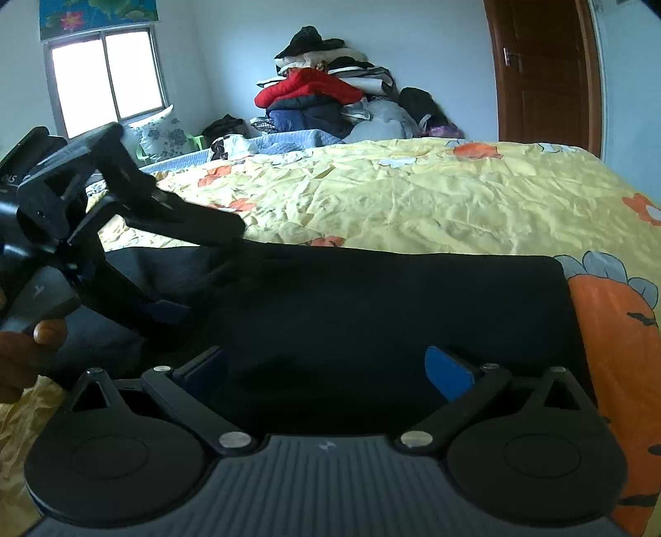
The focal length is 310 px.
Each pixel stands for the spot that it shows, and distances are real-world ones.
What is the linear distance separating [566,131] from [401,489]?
267.4 centimetres

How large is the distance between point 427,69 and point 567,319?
241.0 cm

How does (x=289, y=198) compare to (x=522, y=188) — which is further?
(x=289, y=198)

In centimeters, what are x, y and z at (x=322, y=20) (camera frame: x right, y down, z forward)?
(-5.9, -208.3, 184.7)

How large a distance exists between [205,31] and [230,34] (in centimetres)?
32.9

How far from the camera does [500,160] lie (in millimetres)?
376

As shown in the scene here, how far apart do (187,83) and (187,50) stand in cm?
39.6

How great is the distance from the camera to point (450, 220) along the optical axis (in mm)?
264

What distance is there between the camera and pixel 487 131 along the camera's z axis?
6.422 ft

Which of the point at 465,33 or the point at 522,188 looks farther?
the point at 465,33

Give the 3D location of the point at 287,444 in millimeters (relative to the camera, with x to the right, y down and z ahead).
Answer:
(-8, 33, 54)

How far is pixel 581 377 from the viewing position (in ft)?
0.351

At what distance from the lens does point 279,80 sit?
1860 mm

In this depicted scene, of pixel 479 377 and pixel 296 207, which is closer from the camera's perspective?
pixel 479 377

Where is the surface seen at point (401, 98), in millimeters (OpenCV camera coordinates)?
(534, -1335, 1970)

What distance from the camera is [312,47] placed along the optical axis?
1.698 m

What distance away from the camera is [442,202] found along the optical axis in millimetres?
301

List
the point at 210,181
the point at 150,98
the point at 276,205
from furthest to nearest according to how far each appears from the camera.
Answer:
the point at 150,98 → the point at 210,181 → the point at 276,205

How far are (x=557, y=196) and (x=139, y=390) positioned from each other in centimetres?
39.2

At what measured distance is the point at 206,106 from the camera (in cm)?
254.2

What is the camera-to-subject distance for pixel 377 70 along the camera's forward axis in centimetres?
181.0

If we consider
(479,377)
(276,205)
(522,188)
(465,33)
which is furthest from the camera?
(465,33)

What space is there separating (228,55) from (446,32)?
76.74 inches
